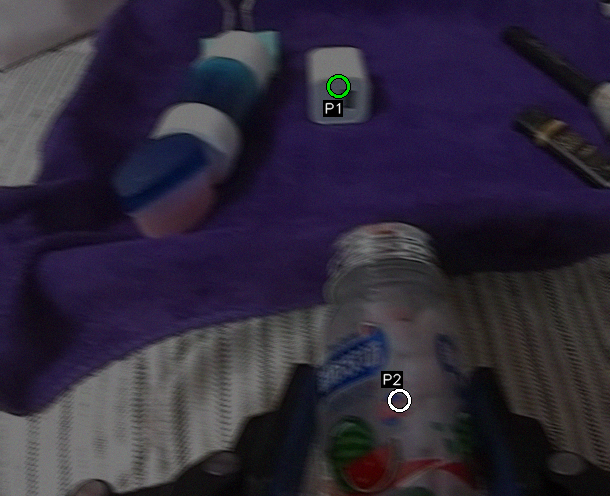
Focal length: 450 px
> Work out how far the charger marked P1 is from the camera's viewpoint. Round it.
20 centimeters
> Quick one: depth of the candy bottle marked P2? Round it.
9 centimeters
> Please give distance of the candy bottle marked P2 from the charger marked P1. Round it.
15 centimeters
